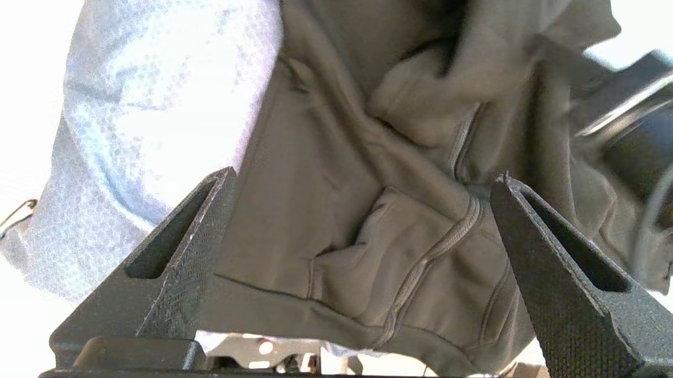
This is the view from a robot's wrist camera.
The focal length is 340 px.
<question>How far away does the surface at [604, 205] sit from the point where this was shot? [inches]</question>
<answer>It's about 18.0 inches away.</answer>
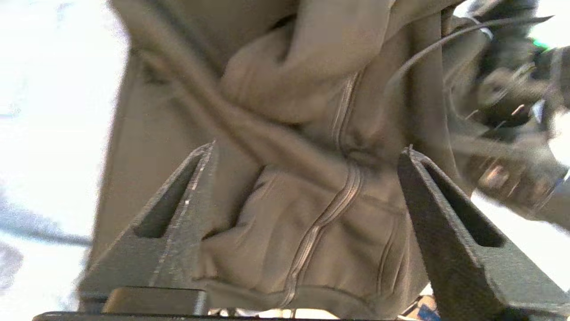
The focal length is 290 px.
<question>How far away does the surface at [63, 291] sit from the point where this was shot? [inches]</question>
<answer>It's about 10.9 inches away.</answer>
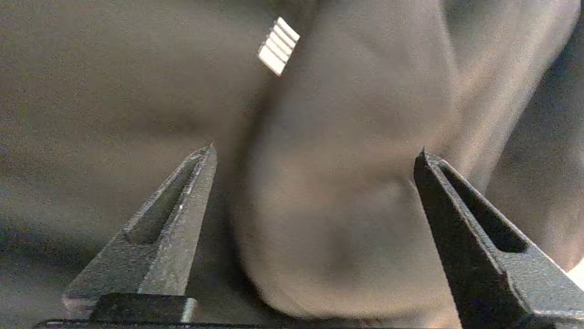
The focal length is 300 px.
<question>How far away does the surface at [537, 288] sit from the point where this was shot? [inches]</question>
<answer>It's about 2.7 inches away.</answer>
